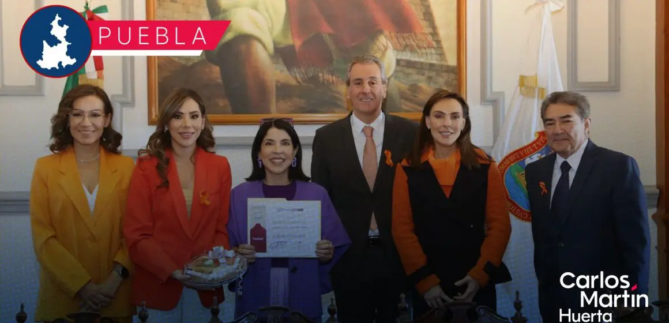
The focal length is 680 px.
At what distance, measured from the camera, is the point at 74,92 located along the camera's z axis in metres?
3.52

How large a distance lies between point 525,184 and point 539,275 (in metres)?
1.01

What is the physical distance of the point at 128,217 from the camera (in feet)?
10.8

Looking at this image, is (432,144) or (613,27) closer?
(432,144)

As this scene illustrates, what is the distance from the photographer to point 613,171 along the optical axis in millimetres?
3256

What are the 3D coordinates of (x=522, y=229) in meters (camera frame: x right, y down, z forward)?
(1.23, 0.45, 4.48)

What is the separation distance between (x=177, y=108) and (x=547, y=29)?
8.11ft

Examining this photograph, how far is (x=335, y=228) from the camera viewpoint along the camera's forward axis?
339 cm

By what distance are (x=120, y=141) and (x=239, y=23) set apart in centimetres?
132

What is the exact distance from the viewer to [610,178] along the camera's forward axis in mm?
3256

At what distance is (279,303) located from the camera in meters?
3.26

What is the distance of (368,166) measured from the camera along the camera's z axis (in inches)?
143

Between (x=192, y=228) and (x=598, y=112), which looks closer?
(x=192, y=228)

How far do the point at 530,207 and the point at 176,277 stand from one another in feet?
5.88

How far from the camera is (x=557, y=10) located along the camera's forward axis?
4.48m

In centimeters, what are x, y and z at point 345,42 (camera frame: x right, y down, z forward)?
(7, -79, 455)

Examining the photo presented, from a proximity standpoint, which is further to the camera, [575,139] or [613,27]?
[613,27]

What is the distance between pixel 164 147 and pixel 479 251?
1663 millimetres

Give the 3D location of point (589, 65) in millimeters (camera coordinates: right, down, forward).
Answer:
(1731, -651, 4641)

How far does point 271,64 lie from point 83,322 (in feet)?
8.37

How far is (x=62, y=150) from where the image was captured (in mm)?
3504
